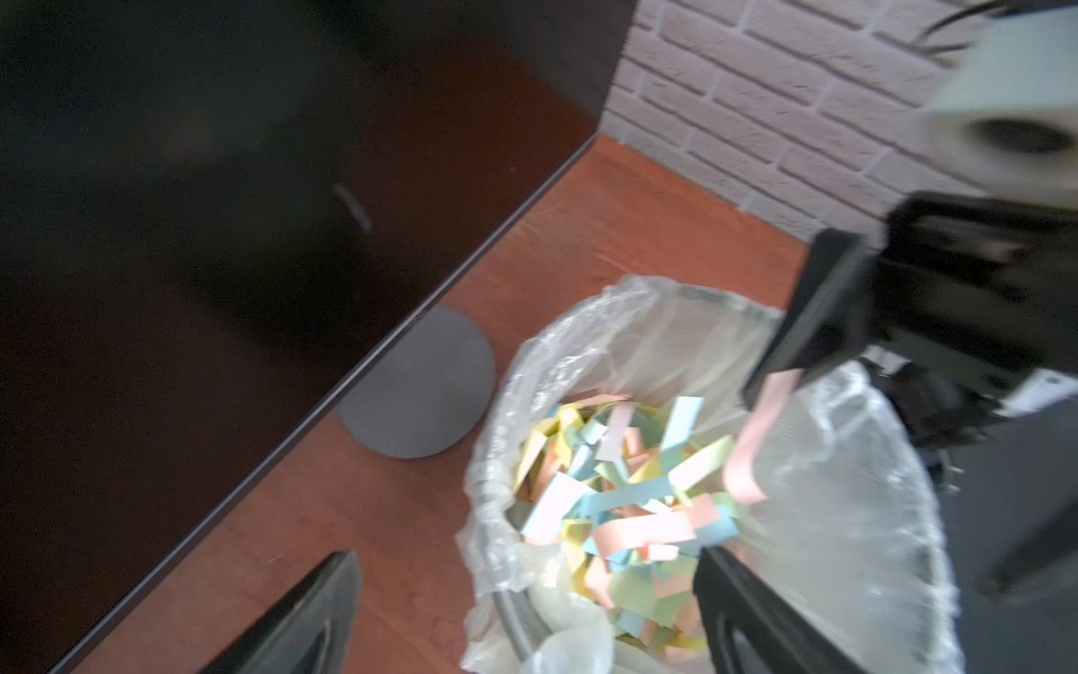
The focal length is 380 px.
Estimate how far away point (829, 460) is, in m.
0.23
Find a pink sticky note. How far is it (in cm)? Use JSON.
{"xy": [623, 534], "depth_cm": 26.1}
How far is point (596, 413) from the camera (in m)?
0.34
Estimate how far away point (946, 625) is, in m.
0.17
